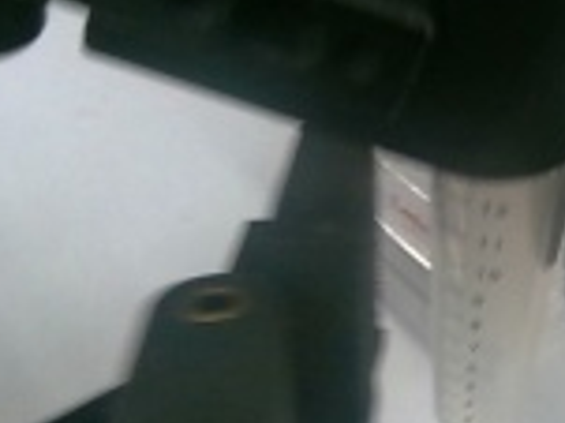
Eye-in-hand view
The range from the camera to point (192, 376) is 0.067 m.
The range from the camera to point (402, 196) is 0.230 m.
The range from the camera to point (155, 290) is 0.254 m.
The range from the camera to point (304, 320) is 0.079 m.
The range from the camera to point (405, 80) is 0.053 m.
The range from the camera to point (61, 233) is 0.273 m.
